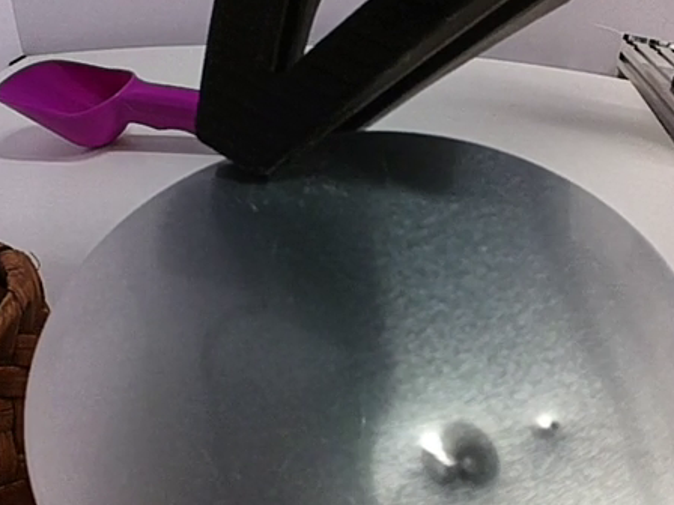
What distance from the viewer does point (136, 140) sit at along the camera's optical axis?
12.69 inches

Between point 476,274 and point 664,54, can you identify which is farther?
point 664,54

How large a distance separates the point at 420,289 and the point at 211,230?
1.17 inches

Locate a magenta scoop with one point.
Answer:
[85,99]

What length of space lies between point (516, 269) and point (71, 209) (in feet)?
0.86

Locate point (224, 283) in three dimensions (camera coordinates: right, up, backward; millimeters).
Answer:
(-14, -4, -63)

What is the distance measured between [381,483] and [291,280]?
0.091 feet

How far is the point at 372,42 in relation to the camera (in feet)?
0.22

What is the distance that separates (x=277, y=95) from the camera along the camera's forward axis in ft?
0.24

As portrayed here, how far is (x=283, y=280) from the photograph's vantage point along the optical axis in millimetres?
63

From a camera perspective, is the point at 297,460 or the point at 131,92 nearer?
the point at 297,460

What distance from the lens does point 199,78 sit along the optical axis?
0.41 m

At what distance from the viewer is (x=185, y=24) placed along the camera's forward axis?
20.45 inches

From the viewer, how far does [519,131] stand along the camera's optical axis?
0.32m

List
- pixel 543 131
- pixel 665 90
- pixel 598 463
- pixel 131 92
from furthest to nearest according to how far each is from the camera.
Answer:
pixel 665 90, pixel 543 131, pixel 131 92, pixel 598 463

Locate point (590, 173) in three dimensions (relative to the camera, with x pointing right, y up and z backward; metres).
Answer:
(0.150, 0.046, -0.276)

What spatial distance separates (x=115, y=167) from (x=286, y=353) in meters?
0.28

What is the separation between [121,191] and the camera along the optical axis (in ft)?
0.90
